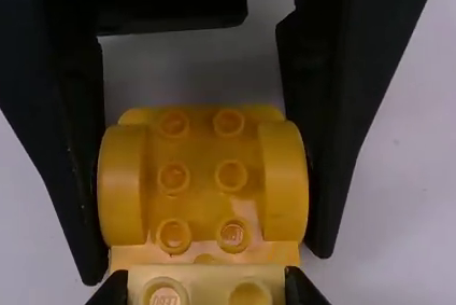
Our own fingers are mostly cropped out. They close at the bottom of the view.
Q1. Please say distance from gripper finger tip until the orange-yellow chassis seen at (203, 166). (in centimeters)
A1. Around 3.1cm, I'd say.

